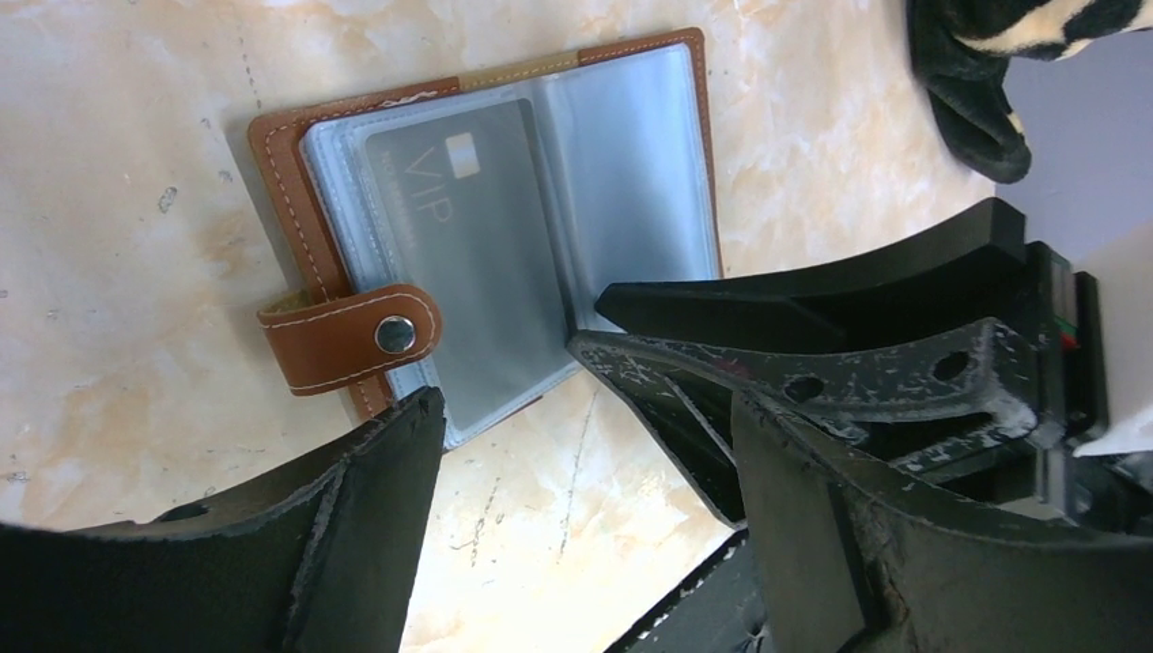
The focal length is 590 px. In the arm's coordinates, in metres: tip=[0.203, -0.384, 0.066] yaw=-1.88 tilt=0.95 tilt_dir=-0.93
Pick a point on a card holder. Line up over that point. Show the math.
Card holder: pixel (498, 189)
Going straight down, the gripper lands at: (503, 374)
Gap right in the picture ~ -0.002 m
Gap up in the picture ~ 0.055 m
Picture right, in the arm's axes = (cos(yaw), sin(yaw)) = (cos(-1.88), sin(-1.88)) = (-0.304, -0.953)
Picture up, in the arm's axes = (-sin(yaw), cos(yaw)) = (0.953, -0.304)
Move = gap right * picture right + gap up * picture up = -0.002 * (-0.304, -0.953) + 0.055 * (0.953, -0.304) = (0.053, -0.015) m
Target = tip + move = (0.203, -0.384) + (0.053, -0.015) = (0.256, -0.399) m
Distance to move = sqrt(0.053**2 + (-0.015)**2) = 0.055 m
Lined up before moving (within 0.02 m)? 0.055 >= 0.02, so no
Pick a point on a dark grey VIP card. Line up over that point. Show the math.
Dark grey VIP card: pixel (454, 169)
Going straight down, the gripper lands at: (503, 374)
Gap right in the picture ~ -0.017 m
Gap up in the picture ~ 0.060 m
Picture right, in the arm's axes = (cos(yaw), sin(yaw)) = (cos(-1.88), sin(-1.88)) = (-0.304, -0.953)
Picture up, in the arm's axes = (-sin(yaw), cos(yaw)) = (0.953, -0.304)
Move = gap right * picture right + gap up * picture up = -0.017 * (-0.304, -0.953) + 0.060 * (0.953, -0.304) = (0.062, -0.002) m
Target = tip + move = (0.203, -0.384) + (0.062, -0.002) = (0.265, -0.386) m
Distance to move = sqrt(0.062**2 + (-0.002)**2) = 0.062 m
Lined up before moving (within 0.02 m)? 0.062 >= 0.02, so no
